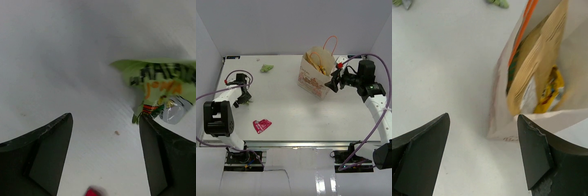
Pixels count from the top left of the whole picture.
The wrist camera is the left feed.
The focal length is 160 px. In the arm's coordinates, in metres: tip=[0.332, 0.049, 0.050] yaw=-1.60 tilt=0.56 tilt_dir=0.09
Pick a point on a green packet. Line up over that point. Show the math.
Green packet: pixel (167, 87)
Where the gripper would land: (108, 104)
Gap right in the image ≈ 0.055 m
Gap up in the image ≈ 0.028 m
Image right, in the arm's axes = (cos(yaw), sin(yaw)) = (cos(-1.60), sin(-1.60)) = (-0.029, -1.000)
Image up, in the arm's axes = (-sin(yaw), cos(yaw)) = (1.000, -0.029)
Move = gap right × image right + gap up × image up = 0.055 × (-0.029, -1.000) + 0.028 × (1.000, -0.029) = (0.026, -0.056) m
Target = tip + move = (0.332, 0.049) + (0.026, -0.056) = (0.358, -0.007) m
Length of the move = √(0.026² + (-0.056)²) = 0.062 m
Lined up before moving (within 0.02 m)? 0.062 ≥ 0.02, so no
